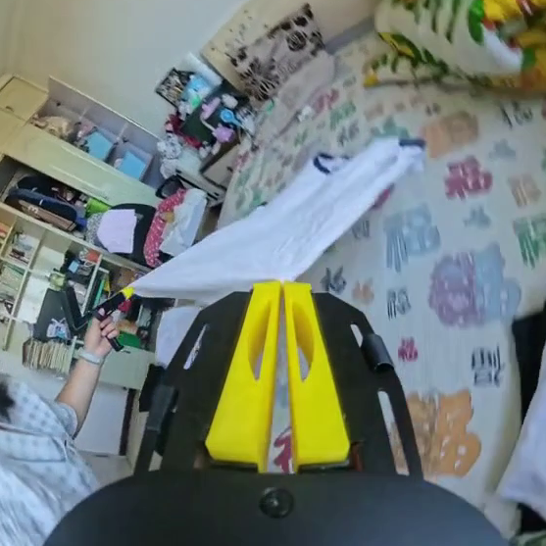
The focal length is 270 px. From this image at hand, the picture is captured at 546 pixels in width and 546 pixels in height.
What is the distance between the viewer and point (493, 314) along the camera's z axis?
336mm

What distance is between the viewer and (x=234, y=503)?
41 mm

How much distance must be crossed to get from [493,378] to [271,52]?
1.540 metres

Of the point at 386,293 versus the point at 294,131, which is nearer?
the point at 386,293

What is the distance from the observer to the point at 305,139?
97.7 cm

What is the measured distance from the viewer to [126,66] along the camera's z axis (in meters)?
1.515

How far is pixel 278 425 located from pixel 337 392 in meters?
0.535

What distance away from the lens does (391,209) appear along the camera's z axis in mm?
558

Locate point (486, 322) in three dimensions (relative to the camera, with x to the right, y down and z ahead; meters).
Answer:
(0.325, 0.071, 0.339)

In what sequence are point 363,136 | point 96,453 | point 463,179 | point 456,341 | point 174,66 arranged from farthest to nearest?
point 96,453 > point 174,66 > point 363,136 > point 463,179 > point 456,341

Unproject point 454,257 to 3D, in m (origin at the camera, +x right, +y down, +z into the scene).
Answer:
(0.315, -0.032, 0.418)

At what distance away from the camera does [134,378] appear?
6.866 ft

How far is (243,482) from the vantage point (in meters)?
0.045

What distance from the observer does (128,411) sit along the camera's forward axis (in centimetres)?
220.7

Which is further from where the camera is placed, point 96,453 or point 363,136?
point 96,453

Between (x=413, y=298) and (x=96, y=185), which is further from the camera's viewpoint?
(x=96, y=185)

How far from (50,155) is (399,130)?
245.1 cm

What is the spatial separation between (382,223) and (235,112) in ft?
4.463

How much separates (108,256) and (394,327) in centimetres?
214.7

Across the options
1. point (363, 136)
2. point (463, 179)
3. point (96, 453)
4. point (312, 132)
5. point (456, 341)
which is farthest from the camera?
point (96, 453)

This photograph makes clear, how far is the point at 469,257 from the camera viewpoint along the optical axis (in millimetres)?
398

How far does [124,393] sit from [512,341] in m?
2.798

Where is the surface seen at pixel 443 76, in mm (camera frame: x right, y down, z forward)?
(460, -547, 561)
